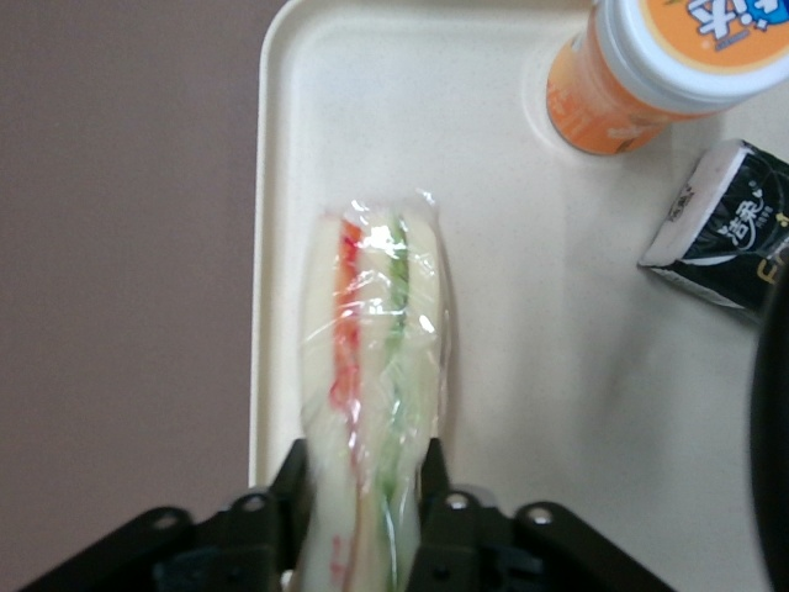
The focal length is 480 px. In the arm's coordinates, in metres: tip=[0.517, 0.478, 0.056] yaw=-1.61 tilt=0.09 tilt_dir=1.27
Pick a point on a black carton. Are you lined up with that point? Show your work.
Black carton: at (726, 228)
Going straight down, the gripper lands at: (370, 459)
Error right in the picture ≈ 0.124 m
Error up in the picture ≈ 0.073 m
Picture right, in the arm's axes = (cos(yaw), sin(yaw)) = (cos(-1.61), sin(-1.61)) = (-0.039, -0.999)
Picture up, in the arm's axes = (-sin(yaw), cos(yaw)) = (0.999, -0.039)
Move = error right × picture right + error up × picture up = 0.124 × (-0.039, -0.999) + 0.073 × (0.999, -0.039) = (0.068, -0.127) m
New position = tip + move = (0.517, 0.478) + (0.068, -0.127) = (0.585, 0.351) m
Distance to move = √(0.068² + (-0.127)²) = 0.144 m
Lined up (within 0.02 m)? 0.144 ≥ 0.02, so no
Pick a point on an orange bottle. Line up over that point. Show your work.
Orange bottle: at (647, 69)
Going straight down, the gripper lands at: (370, 459)
Error right in the picture ≈ 0.076 m
Error up in the picture ≈ 0.112 m
Picture right, in the arm's axes = (cos(yaw), sin(yaw)) = (cos(-1.61), sin(-1.61)) = (-0.039, -0.999)
Picture up, in the arm's axes = (-sin(yaw), cos(yaw)) = (0.999, -0.039)
Move = error right × picture right + error up × picture up = 0.076 × (-0.039, -0.999) + 0.112 × (0.999, -0.039) = (0.109, -0.080) m
New position = tip + move = (0.517, 0.478) + (0.109, -0.080) = (0.626, 0.398) m
Distance to move = √(0.109² + (-0.080)²) = 0.135 m
Lined up to begin with (within 0.02 m)? 0.135 ≥ 0.02, so no
